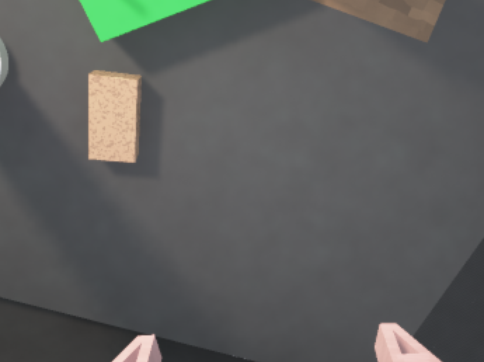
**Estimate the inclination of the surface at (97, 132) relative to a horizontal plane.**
roughly 0 deg

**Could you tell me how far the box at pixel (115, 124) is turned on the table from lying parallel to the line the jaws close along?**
roughly 80 deg

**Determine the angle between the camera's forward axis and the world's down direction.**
roughly 24 deg

